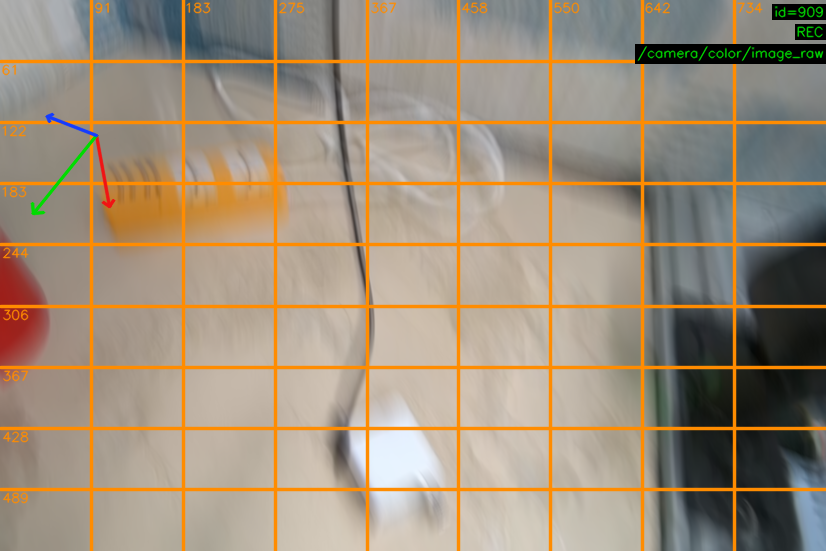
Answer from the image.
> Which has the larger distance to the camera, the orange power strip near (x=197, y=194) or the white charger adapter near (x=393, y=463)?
orange power strip
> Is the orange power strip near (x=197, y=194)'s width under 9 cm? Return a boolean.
true
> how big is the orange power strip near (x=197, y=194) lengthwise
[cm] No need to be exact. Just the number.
16
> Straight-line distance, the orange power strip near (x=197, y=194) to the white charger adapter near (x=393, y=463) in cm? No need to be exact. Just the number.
29
